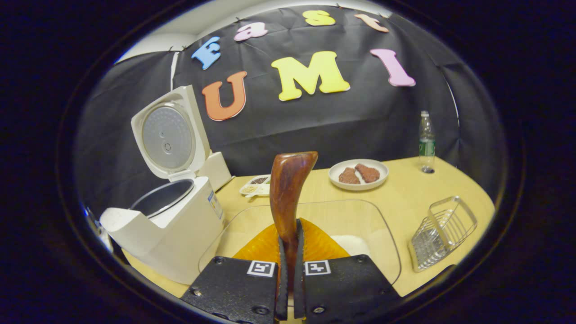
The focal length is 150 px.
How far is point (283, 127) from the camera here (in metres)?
0.691

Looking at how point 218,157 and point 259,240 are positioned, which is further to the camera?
point 218,157

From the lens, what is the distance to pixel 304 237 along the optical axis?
103mm

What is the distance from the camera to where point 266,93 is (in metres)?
0.645

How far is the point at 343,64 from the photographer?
52.5cm

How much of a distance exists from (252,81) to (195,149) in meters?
0.560

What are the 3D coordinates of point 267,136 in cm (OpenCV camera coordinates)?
(-11.4, -16.4, 71.2)

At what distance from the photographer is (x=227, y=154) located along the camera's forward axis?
0.726 metres

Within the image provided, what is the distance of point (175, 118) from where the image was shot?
245mm

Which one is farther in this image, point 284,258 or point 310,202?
point 310,202

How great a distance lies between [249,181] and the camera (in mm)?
619

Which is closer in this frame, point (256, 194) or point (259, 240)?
point (259, 240)

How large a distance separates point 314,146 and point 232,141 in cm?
42.1

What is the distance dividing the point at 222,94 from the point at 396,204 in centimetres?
89.9

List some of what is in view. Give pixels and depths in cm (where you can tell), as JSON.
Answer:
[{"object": "wire-mesh chopstick holder", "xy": [443, 231]}, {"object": "dark reddish-brown wooden spoon", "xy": [290, 189], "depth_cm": 9.1}, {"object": "white rice cooker", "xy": [171, 225]}, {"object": "pale wooden table", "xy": [404, 189], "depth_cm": 31.5}, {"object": "small divided tray", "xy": [256, 185], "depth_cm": 56.0}, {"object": "clear glass dish", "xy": [360, 216]}]

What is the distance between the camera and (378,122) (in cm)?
57.3

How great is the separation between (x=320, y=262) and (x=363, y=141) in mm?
682

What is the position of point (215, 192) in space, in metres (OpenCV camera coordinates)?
(-0.333, 0.143, 0.577)
